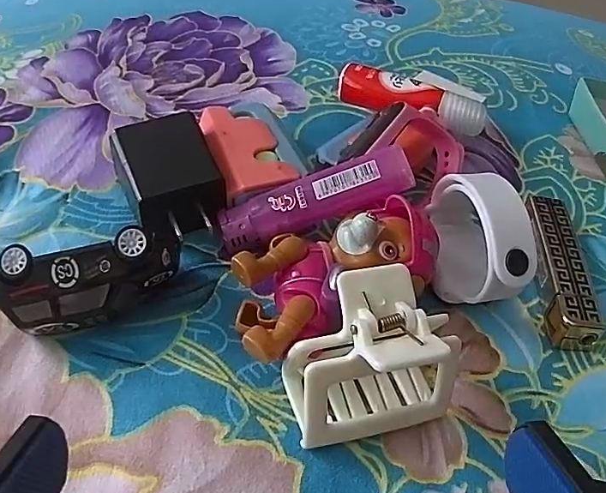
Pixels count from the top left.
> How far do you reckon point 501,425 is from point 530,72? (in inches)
11.2 inches
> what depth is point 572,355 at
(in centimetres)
18.8 centimetres
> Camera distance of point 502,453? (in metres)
0.158 metres
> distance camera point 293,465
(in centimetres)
15.3 centimetres
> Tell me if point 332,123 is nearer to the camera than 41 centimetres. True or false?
True
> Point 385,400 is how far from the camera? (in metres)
0.160 metres
